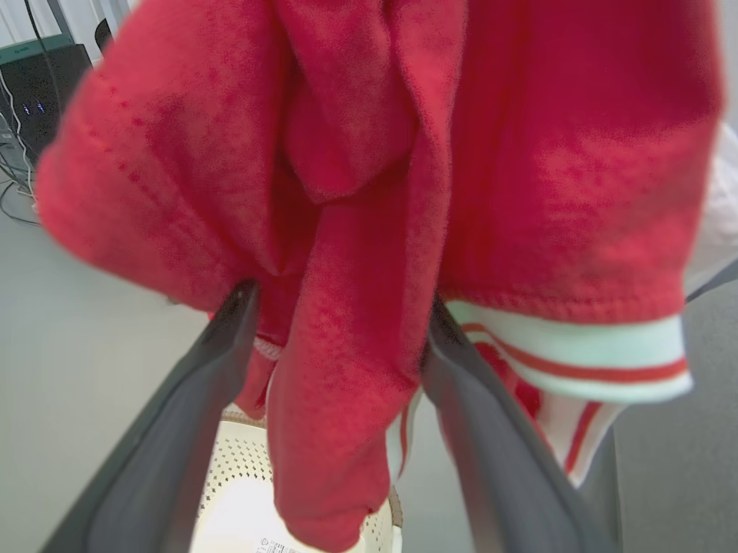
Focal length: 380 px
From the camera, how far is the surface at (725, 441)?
11.2in

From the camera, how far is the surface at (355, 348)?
3.6in

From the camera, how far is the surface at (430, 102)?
2.7in

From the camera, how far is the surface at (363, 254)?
3.5in

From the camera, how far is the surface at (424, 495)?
20.9in

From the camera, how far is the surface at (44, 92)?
50.6in

